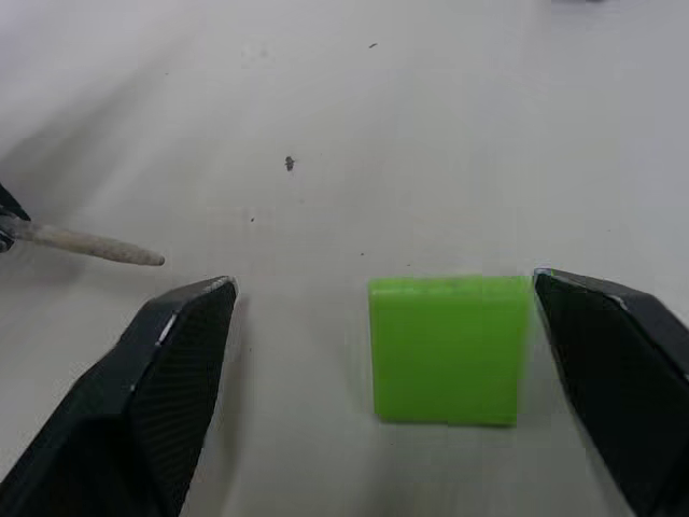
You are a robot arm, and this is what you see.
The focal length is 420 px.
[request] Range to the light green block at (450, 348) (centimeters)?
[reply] 8.0 centimeters.
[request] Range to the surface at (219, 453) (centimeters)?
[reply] 8.8 centimeters.
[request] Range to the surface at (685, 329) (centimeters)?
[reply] 6.4 centimeters.
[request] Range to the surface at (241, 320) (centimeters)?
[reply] 10.4 centimeters.
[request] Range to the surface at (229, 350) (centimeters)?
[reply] 10.1 centimeters.
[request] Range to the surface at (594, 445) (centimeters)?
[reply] 7.8 centimeters.
